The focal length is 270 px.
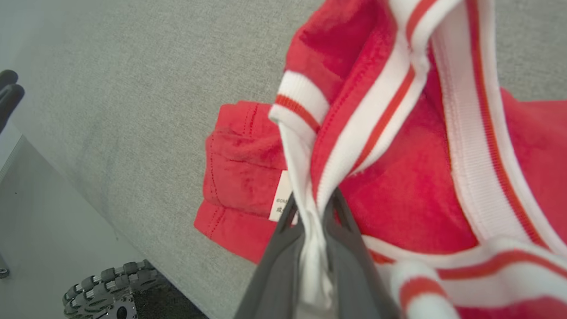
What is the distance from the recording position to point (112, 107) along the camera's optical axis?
29.0 cm

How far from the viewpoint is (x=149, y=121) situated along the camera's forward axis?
260 mm

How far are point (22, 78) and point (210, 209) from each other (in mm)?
402

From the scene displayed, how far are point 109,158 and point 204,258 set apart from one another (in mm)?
153

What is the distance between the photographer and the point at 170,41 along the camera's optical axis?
27.4 centimetres

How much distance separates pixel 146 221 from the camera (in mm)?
248

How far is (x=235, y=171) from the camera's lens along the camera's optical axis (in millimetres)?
176

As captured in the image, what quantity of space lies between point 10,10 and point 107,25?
0.349 m

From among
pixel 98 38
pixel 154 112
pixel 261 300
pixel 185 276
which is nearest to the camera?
pixel 261 300

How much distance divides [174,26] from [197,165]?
0.151 metres

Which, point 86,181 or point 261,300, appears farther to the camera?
point 86,181

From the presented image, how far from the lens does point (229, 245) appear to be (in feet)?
0.619

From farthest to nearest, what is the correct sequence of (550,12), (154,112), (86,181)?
(86,181)
(154,112)
(550,12)

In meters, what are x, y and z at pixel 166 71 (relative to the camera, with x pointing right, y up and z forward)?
(-0.110, 0.083, 0.264)

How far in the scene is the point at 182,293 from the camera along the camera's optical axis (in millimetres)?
225

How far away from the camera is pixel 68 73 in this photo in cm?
34.2

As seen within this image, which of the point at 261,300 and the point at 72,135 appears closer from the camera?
the point at 261,300

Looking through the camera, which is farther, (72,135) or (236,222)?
(72,135)

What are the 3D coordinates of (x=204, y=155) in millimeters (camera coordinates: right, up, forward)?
(-63, 3, 223)

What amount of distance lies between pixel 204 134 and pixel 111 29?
0.210 m

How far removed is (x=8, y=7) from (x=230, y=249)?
0.656 m

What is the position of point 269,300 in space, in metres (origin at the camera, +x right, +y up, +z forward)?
(-0.003, -0.032, 0.060)

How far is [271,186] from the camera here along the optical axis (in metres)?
0.163
